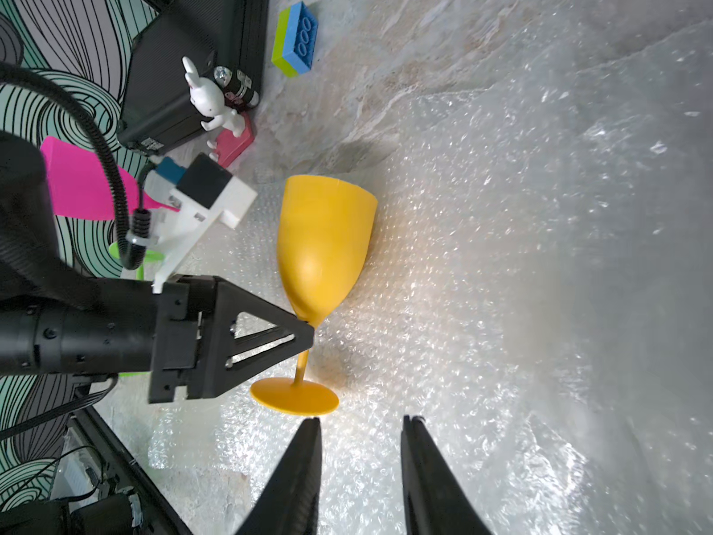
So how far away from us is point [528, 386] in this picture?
0.201 m, roughly.
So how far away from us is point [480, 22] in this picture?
0.264 m, roughly.
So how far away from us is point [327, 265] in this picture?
0.231 m, roughly.
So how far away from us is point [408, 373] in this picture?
0.241 m, roughly.
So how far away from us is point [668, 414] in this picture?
0.167 m, roughly.
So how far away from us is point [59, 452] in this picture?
0.583 m, roughly.
